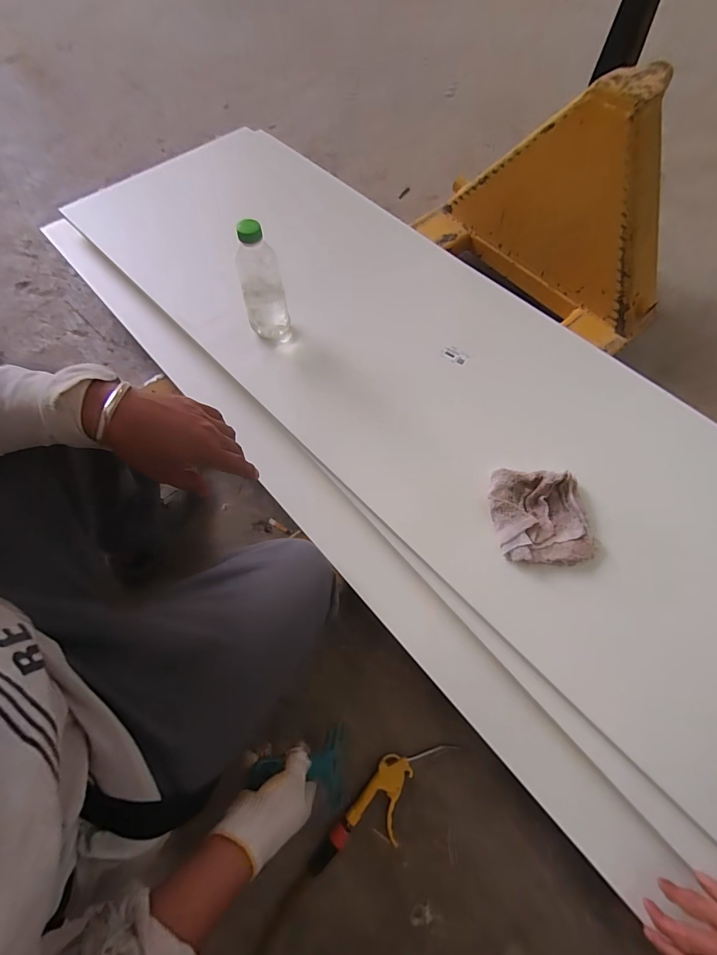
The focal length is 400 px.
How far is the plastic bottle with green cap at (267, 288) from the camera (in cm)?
75.2
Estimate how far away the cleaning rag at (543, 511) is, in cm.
65.1
